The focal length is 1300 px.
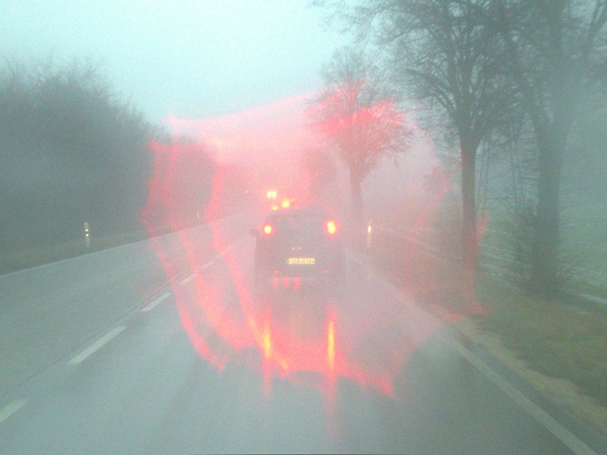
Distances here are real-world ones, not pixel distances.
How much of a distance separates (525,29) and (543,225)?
162 inches

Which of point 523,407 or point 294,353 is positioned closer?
point 523,407

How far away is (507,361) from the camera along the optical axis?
13013 millimetres

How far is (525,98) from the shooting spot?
2732 cm

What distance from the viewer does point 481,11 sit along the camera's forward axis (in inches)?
1054

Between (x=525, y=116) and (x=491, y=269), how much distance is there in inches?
461

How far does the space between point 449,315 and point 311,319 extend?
15.8 feet

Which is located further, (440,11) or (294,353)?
(440,11)

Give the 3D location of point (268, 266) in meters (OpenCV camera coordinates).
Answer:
(-0.60, 0.67, 22.23)

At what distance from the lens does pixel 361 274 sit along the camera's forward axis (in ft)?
73.6

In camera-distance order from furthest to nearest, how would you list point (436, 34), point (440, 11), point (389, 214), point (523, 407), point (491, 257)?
point (389, 214) > point (491, 257) > point (436, 34) > point (440, 11) > point (523, 407)

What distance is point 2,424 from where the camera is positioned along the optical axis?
8.95 m

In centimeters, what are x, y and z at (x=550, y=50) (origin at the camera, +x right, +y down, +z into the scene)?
(521, -371, 2746)

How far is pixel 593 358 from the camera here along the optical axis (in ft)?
41.4

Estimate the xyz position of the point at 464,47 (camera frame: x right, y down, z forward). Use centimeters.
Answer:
(344, -383, 2788)

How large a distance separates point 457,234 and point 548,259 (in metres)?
11.5

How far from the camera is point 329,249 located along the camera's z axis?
2259cm

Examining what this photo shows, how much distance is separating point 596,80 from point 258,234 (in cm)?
899

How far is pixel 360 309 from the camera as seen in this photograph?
73.7 feet

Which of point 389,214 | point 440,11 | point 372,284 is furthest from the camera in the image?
point 389,214

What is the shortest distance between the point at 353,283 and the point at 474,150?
1709 centimetres

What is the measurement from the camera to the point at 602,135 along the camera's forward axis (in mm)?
23292

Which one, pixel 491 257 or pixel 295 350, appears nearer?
pixel 295 350
